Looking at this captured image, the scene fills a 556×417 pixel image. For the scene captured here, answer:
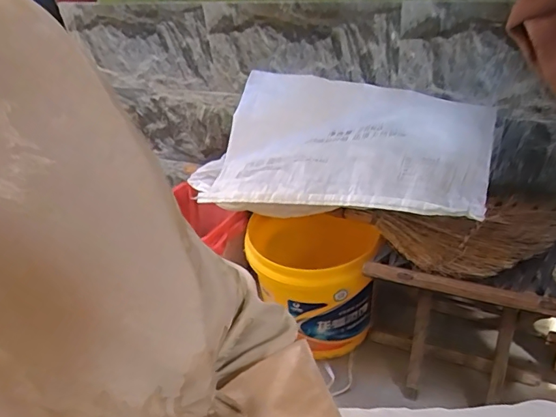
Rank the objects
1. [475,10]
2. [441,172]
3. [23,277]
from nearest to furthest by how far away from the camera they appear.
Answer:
[23,277] < [441,172] < [475,10]

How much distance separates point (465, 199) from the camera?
2.178 ft

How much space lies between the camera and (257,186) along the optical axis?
2.693 feet

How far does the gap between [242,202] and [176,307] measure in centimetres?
65.3

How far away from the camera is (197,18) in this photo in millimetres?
989

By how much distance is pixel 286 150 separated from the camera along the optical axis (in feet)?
2.944

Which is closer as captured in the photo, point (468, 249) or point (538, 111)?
point (468, 249)

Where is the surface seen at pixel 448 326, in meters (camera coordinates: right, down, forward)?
(0.369, 0.256, 1.002)

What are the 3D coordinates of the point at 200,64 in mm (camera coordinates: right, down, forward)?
(-176, -326, 1049)

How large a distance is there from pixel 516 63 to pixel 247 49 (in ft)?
1.689

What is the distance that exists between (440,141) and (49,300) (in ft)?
2.349

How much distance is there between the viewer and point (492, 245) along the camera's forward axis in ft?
2.309

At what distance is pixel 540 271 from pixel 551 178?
27.8 cm

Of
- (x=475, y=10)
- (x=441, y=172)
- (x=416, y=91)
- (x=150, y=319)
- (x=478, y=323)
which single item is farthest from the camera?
(x=478, y=323)

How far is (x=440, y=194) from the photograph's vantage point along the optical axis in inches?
26.35

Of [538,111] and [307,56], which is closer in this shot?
[538,111]

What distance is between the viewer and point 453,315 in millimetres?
1005

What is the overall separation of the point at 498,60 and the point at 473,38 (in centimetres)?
5.7

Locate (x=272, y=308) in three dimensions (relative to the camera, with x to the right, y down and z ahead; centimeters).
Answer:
(-0.4, 7.0, 32.4)

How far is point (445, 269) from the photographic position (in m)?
0.680

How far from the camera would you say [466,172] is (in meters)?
0.706

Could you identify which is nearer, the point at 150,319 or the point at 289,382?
the point at 150,319

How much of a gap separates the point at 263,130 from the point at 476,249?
47.0cm
